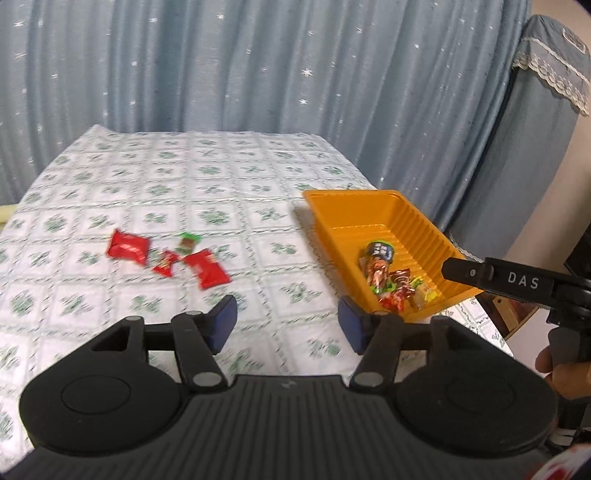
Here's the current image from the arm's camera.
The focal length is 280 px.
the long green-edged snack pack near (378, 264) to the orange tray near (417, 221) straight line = 16.6 cm
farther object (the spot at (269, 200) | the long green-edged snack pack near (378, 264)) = the spot at (269, 200)
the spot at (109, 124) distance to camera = 68.8 cm
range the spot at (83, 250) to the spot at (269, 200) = 34.6 cm
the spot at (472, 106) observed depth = 98.4 cm
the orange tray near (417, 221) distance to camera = 46.1 cm
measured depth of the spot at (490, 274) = 14.6 cm
